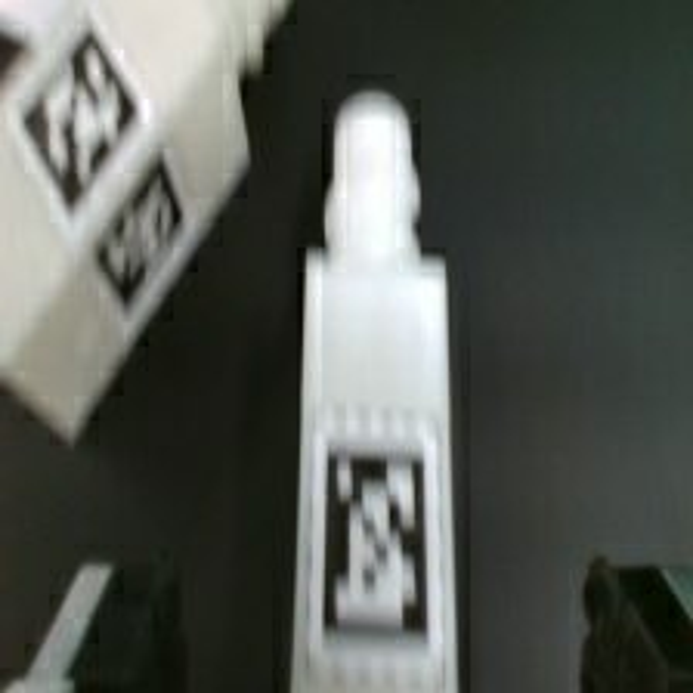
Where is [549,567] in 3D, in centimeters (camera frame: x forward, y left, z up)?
(12.6, -5.1, -3.3)

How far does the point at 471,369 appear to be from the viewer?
0.442 feet

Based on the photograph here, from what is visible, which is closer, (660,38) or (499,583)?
(499,583)

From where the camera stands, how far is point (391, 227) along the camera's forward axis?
0.365 ft

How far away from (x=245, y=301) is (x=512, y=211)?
78 mm

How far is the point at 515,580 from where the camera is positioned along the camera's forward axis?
125 mm

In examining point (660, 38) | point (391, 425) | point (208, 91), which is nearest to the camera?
point (391, 425)

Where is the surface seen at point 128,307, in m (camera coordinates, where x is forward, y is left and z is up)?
(0.128, 0.058, 0.005)

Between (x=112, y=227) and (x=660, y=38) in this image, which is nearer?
(x=112, y=227)

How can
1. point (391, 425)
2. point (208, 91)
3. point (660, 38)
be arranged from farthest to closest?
point (660, 38) > point (208, 91) > point (391, 425)

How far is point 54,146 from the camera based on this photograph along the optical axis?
0.109 metres

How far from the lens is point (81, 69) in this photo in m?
0.113

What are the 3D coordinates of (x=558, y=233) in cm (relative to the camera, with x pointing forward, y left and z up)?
(14.3, -6.0, 1.8)

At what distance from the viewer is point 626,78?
15.3 cm

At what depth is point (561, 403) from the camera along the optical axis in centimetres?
13.4

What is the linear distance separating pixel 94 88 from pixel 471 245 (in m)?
0.099

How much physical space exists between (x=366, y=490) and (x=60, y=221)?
0.242 ft

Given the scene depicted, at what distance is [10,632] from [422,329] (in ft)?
0.350

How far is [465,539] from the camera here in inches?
4.97

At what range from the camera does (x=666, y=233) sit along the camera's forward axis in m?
0.145

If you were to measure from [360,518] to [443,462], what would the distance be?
18 millimetres

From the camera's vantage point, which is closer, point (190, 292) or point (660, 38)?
point (190, 292)

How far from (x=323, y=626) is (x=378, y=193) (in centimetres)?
5.5
